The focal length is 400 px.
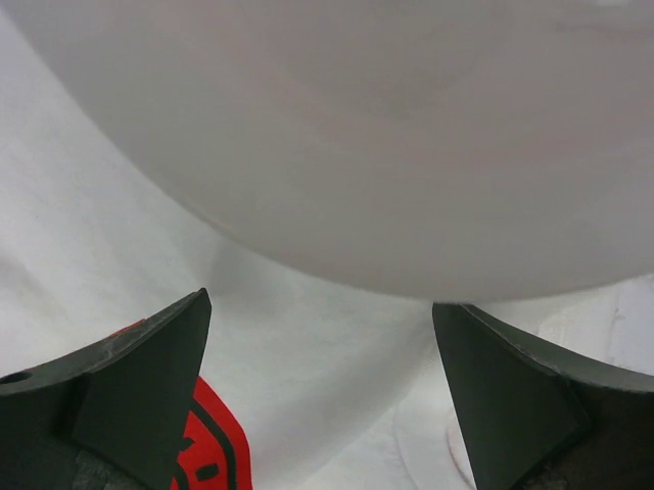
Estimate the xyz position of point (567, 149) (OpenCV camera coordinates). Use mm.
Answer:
(81, -32, 133)

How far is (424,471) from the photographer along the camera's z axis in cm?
19.5

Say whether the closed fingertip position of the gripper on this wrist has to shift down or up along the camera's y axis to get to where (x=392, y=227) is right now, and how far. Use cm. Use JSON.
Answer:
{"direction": "up", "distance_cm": 2.8}

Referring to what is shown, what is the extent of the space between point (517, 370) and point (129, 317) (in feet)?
0.505

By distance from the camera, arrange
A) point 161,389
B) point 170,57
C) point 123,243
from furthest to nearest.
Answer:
point 123,243 > point 170,57 > point 161,389

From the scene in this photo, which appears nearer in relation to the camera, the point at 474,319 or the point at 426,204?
the point at 474,319

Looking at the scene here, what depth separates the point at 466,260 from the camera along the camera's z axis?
0.497 feet

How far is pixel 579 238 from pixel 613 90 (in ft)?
0.166

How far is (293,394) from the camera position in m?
0.182

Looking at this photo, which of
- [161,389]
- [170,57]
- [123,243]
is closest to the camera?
[161,389]

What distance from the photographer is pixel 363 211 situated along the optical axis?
147mm

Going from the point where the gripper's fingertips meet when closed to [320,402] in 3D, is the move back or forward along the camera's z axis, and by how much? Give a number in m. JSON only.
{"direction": "forward", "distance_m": 0.033}

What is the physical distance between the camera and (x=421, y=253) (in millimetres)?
152

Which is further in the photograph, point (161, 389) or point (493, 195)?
point (493, 195)

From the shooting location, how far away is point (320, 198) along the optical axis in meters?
0.147

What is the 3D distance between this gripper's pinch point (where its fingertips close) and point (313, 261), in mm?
16

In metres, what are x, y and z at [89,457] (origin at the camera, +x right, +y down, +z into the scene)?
(-0.044, 0.040, 0.075)

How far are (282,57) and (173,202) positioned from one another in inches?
2.60

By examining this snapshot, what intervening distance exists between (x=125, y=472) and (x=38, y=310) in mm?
123

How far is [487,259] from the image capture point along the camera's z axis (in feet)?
0.494

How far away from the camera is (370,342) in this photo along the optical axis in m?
0.167

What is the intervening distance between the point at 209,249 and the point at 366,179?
6.6cm

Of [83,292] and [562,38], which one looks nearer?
[562,38]

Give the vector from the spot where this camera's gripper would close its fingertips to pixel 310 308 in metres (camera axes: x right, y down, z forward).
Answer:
(-0.004, 0.005, 0.014)

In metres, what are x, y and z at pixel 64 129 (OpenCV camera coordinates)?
(-0.094, -0.042, 0.143)

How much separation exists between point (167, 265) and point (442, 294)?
111 mm

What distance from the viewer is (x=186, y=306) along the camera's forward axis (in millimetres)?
128
